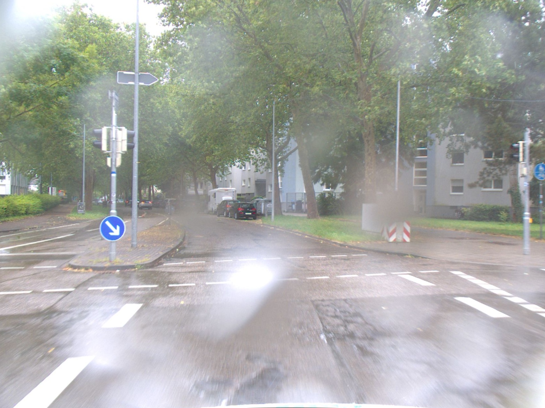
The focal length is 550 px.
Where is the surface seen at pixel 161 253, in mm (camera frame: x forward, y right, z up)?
(13928, -2771, -1181)

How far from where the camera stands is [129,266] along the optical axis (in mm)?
13588

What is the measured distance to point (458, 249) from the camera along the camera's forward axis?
1665 centimetres

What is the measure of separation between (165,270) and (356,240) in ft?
26.2

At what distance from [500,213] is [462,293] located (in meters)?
43.5

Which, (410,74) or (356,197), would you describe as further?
(356,197)

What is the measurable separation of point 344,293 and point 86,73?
23440mm

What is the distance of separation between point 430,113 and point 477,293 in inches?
585

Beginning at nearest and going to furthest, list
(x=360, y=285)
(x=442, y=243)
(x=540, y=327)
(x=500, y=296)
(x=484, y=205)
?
(x=540, y=327) < (x=500, y=296) < (x=360, y=285) < (x=442, y=243) < (x=484, y=205)

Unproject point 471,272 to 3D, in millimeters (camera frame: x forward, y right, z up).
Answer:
(12062, 4417, -1447)

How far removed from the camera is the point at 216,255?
14.0 meters

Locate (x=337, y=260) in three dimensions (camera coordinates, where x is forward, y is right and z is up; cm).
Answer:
(1427, 168, -142)

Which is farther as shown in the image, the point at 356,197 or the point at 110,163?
the point at 110,163

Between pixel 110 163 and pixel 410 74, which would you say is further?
pixel 110 163

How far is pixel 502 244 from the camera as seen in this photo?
18.1 metres

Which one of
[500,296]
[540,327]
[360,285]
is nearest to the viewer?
[540,327]

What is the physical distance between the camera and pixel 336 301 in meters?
8.41

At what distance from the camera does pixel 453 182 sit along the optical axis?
54.5m

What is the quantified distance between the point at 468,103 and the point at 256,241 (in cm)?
1138

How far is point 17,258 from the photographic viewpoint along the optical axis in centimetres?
1301

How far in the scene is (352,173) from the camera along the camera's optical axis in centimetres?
4633

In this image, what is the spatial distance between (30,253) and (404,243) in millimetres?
12378

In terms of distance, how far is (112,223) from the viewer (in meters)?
13.7
